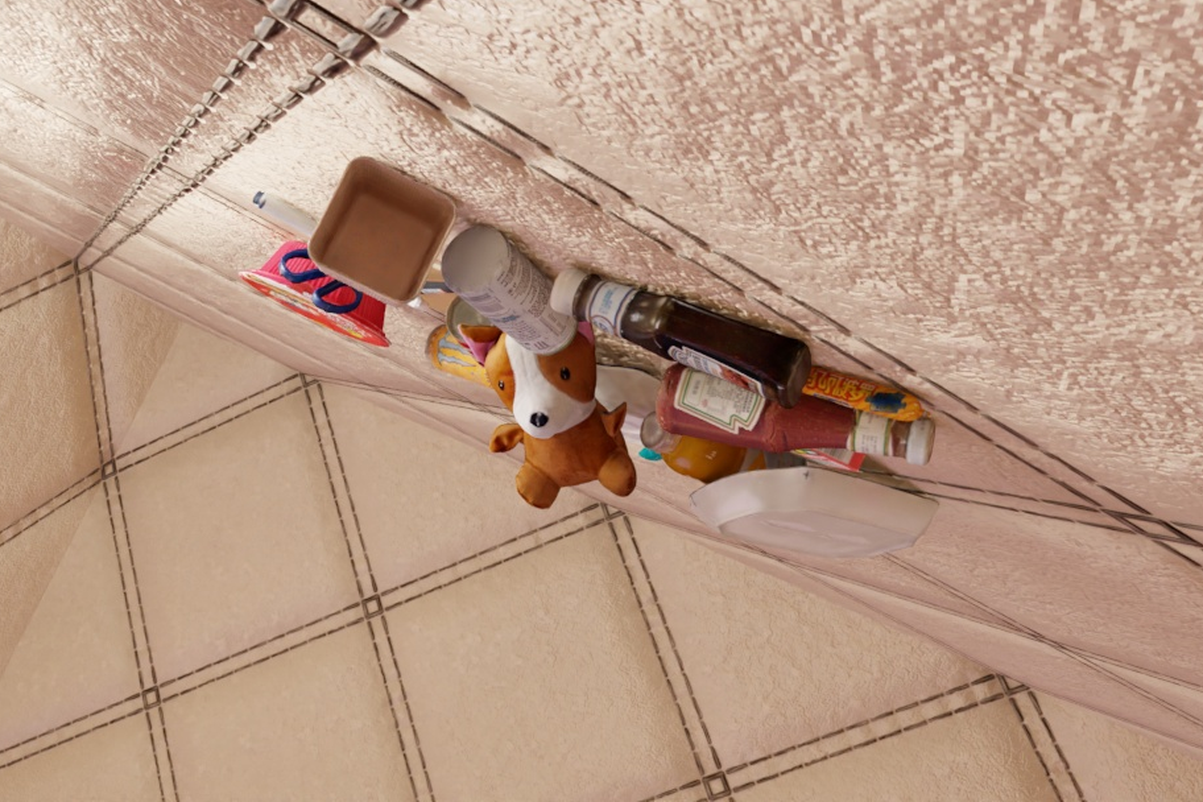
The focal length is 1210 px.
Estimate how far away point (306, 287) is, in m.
1.379
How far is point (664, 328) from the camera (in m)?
0.869
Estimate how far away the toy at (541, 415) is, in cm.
110.6
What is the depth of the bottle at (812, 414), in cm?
93.1
